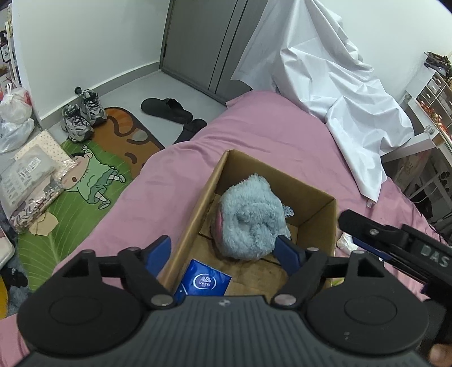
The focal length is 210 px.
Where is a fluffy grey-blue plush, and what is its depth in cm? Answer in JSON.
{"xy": [248, 222], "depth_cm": 22.5}
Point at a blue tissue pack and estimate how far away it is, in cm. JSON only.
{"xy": [203, 282], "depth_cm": 21.7}
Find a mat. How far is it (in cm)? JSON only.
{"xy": [93, 175], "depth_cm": 75.1}
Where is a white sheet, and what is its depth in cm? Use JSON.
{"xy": [338, 93], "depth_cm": 55.3}
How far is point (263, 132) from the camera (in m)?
0.420
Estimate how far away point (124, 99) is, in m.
1.054
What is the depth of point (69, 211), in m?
0.640
